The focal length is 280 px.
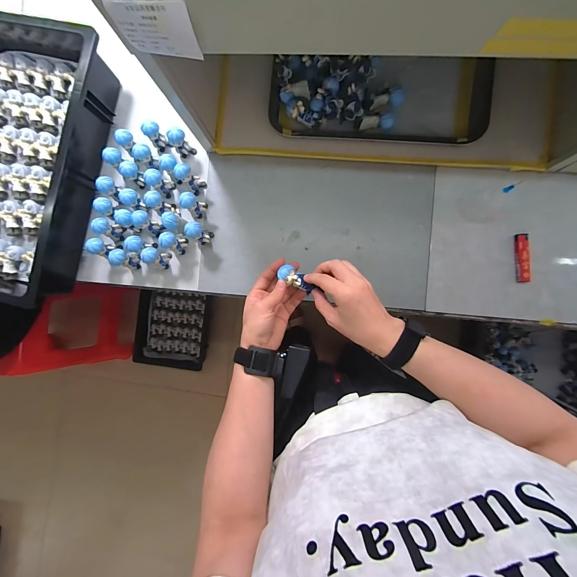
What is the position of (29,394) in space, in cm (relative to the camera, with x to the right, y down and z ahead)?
(-123.2, 50.3, 132.3)

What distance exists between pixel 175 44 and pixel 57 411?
5.808ft

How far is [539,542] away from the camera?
16.9 cm

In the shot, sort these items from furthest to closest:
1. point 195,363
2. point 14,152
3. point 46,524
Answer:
point 46,524
point 195,363
point 14,152

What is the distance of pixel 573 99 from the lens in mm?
415

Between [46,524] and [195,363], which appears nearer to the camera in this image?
[195,363]

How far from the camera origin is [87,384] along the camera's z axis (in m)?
1.478

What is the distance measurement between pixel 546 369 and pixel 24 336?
1.636 metres

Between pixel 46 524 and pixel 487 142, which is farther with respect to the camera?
pixel 46 524

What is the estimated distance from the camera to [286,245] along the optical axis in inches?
19.39

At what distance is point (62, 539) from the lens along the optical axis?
1407mm

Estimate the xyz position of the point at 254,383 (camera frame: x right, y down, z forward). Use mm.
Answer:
(-43, 120, 353)

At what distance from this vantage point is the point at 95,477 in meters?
1.515

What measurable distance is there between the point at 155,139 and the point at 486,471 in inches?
23.69

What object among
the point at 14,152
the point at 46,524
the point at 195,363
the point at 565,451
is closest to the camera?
the point at 565,451

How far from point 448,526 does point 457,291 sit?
1.188ft

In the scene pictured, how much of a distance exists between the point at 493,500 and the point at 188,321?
1.214m

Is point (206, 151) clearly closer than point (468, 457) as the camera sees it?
No

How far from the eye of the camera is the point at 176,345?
1.254 meters

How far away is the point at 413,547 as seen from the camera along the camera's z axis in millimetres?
182

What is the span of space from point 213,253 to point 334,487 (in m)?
0.398

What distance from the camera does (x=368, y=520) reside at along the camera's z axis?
0.201m

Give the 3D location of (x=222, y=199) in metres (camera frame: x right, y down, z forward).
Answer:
(-0.119, -0.160, 0.503)
